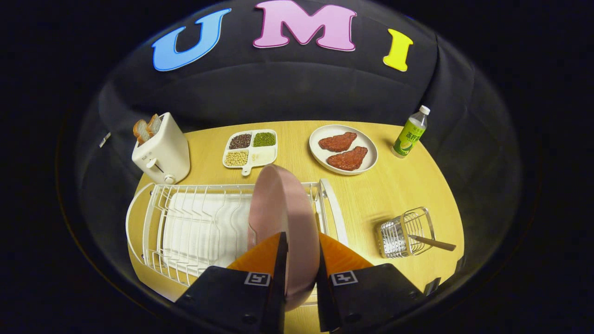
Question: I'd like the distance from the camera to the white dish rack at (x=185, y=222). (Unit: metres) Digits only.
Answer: 0.256

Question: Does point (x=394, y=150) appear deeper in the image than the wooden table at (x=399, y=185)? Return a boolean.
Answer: True

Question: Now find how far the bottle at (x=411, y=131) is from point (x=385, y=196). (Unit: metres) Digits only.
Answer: 0.227

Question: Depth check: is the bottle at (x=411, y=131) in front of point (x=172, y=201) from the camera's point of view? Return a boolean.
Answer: False

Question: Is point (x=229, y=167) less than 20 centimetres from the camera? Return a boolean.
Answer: False

